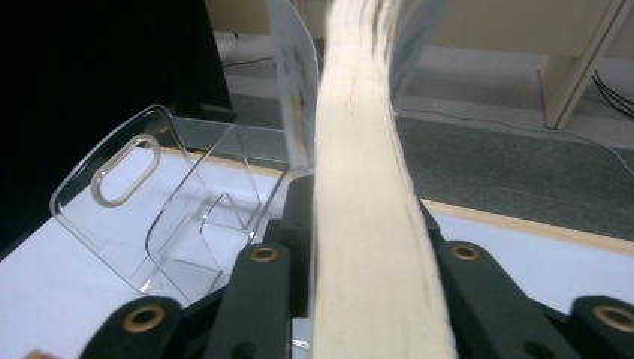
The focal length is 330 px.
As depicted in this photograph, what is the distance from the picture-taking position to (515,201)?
1.188 m

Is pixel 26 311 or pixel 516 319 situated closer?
pixel 516 319

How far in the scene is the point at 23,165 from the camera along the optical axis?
3.400 feet

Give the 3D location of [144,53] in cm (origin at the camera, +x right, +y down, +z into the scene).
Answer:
(-70.2, -51.7, 131.8)

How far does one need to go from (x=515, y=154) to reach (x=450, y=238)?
48.32 inches

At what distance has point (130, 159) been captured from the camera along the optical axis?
310 mm

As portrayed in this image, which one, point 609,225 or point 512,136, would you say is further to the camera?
point 512,136

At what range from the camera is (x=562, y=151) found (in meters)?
1.334

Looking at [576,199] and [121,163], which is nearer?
[121,163]

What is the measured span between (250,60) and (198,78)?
0.898 meters

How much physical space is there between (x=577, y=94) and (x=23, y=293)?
1.719 m

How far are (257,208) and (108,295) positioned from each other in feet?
0.594

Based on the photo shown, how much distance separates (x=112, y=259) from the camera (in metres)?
0.300

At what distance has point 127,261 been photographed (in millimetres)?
319

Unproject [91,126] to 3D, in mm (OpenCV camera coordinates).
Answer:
(-844, -202, 1214)

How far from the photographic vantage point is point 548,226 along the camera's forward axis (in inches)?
14.03

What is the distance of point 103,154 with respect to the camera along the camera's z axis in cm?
27.8
